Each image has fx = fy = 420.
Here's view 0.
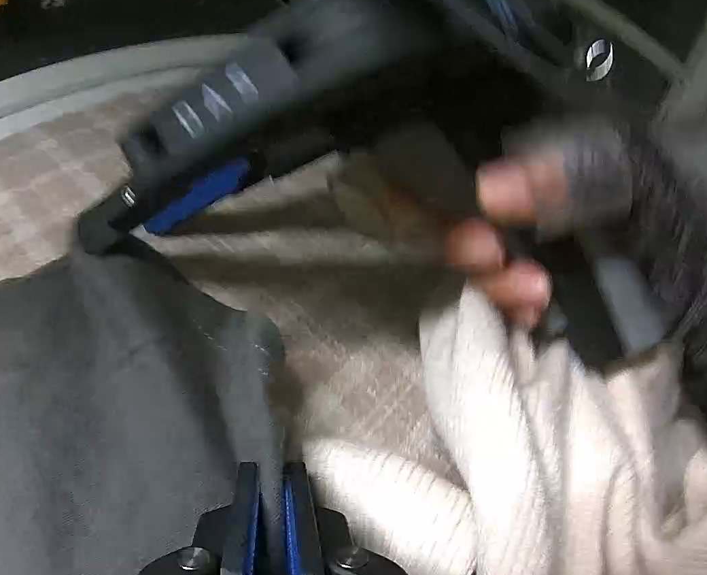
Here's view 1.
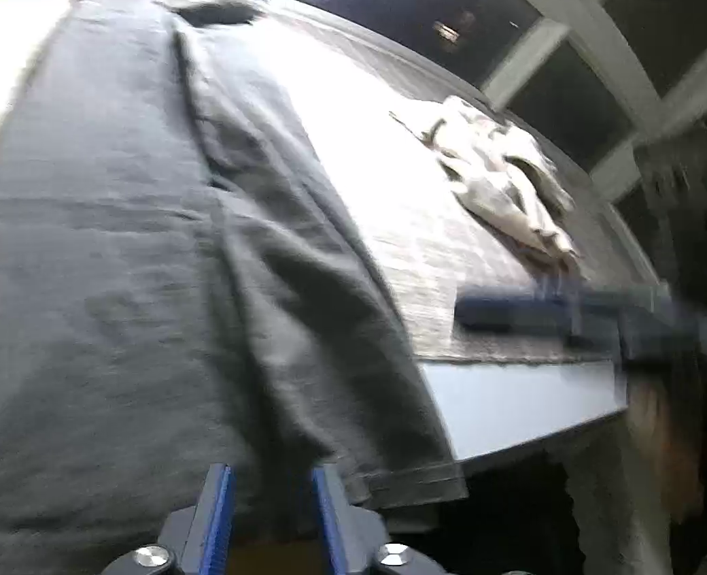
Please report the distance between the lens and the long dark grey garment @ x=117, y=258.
Approx. 6.9 inches.
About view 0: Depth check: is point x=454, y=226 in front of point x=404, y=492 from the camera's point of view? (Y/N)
N.
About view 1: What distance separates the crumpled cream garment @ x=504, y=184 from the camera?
Approx. 16.5 inches.
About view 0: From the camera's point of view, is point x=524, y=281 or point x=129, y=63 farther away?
Point x=129, y=63.
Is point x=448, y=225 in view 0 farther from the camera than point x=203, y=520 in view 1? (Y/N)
Y.
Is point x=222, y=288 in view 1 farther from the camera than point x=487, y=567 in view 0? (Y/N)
Y.
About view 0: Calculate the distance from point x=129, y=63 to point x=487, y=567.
Approx. 16.6 inches.
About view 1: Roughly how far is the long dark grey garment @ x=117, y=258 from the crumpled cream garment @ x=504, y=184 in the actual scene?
Approx. 14.9 inches.
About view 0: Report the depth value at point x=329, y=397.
Approx. 6.1 inches.
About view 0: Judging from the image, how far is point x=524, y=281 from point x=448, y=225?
Approx. 1.4 inches.
